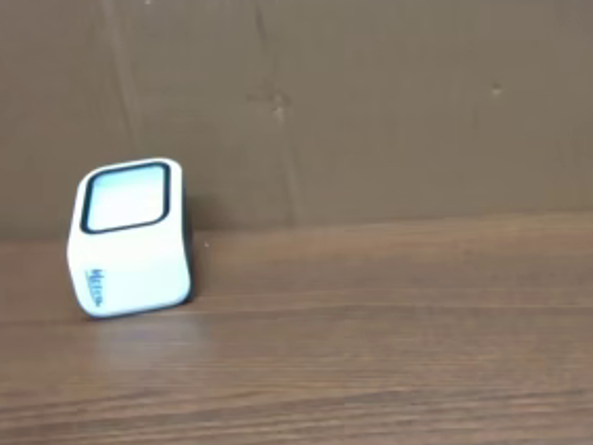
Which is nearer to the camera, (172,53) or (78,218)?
(78,218)

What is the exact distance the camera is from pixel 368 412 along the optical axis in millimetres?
388

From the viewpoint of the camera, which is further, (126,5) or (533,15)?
(126,5)

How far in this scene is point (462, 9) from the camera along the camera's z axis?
546mm

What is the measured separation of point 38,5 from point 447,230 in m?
0.424

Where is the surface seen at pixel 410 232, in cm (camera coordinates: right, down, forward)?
(10.3, 1.0, 60.4)

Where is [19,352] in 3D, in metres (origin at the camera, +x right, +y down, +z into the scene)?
(-0.207, 0.098, 0.519)

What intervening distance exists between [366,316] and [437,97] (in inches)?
8.35

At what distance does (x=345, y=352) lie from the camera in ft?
1.472

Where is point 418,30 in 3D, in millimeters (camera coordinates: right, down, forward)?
(102, -159, 562)

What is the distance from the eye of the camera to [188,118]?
2.117ft

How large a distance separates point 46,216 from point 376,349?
437 mm

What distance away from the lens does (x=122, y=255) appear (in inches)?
20.64

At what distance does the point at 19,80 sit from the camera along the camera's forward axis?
67.4 cm

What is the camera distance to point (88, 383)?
46.4 cm

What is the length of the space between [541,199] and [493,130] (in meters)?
0.078

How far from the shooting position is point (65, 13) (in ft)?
2.075

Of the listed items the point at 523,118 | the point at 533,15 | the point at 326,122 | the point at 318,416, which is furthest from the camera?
the point at 326,122

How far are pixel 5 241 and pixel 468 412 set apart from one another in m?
0.558

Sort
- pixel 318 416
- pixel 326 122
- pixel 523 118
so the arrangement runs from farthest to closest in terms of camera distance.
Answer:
pixel 326 122 > pixel 523 118 > pixel 318 416

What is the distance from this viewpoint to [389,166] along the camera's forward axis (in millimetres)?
617

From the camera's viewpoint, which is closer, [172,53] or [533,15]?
[533,15]

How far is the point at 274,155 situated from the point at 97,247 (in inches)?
7.52
